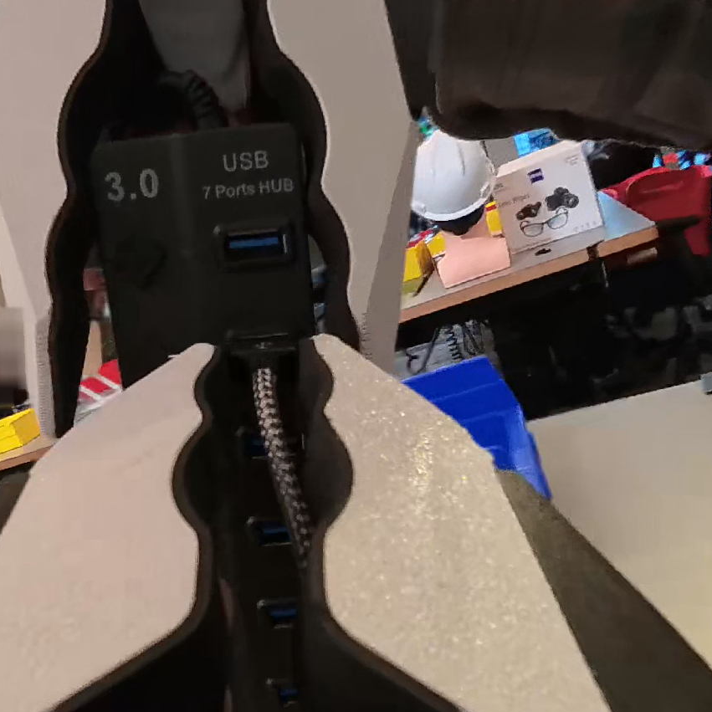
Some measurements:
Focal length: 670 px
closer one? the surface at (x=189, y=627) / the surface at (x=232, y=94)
the surface at (x=189, y=627)
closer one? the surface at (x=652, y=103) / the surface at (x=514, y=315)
the surface at (x=652, y=103)
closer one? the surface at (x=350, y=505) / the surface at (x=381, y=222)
the surface at (x=350, y=505)
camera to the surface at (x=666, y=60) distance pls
about 0.260m
